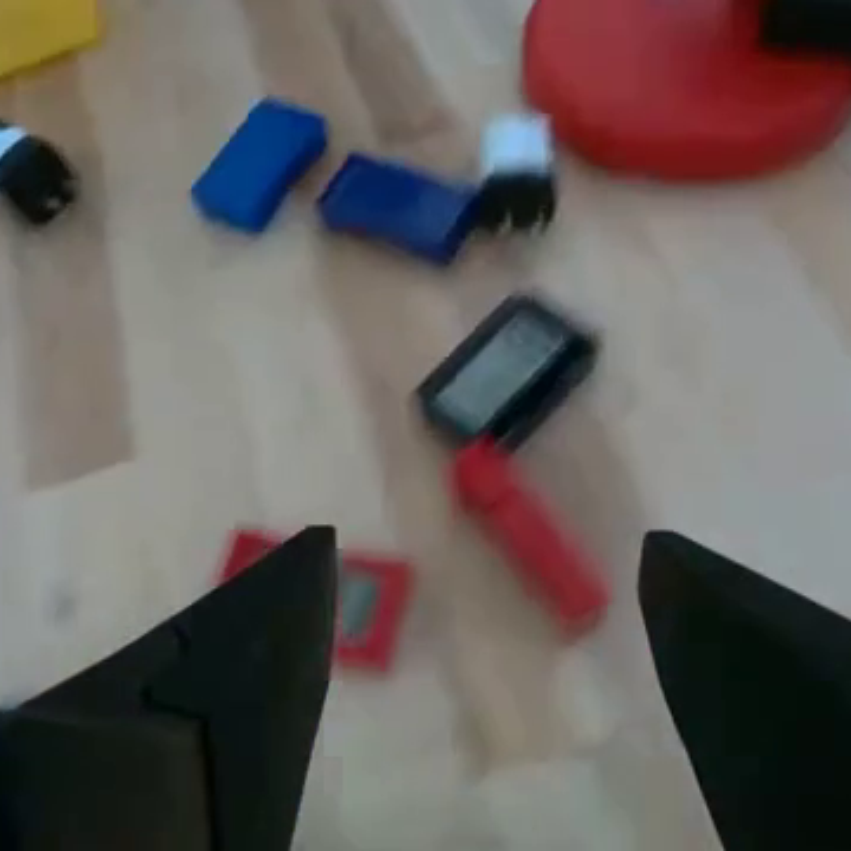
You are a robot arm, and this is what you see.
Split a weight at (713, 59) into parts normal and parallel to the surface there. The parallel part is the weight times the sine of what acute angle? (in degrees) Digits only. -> 2
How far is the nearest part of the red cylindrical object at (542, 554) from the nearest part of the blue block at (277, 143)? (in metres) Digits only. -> 0.15
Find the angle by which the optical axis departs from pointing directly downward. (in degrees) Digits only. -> 29
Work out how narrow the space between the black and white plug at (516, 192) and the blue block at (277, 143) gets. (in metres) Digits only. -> 0.08
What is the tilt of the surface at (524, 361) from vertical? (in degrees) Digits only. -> 87
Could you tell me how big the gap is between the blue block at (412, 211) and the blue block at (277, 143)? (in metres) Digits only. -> 0.02
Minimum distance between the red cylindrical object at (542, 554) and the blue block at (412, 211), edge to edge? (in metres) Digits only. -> 0.10
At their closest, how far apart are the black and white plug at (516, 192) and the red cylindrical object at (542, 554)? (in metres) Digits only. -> 0.11
